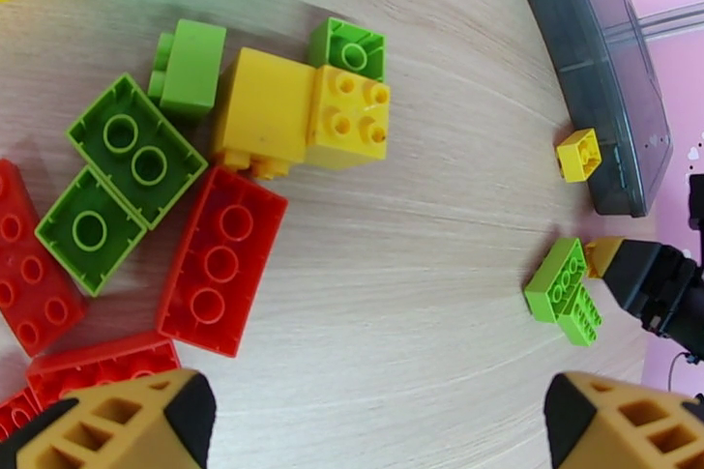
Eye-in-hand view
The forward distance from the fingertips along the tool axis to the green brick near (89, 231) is 3.6 centimetres.
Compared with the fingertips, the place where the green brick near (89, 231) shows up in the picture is higher.
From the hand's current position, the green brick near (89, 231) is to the left.
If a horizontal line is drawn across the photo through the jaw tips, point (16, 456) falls below it.
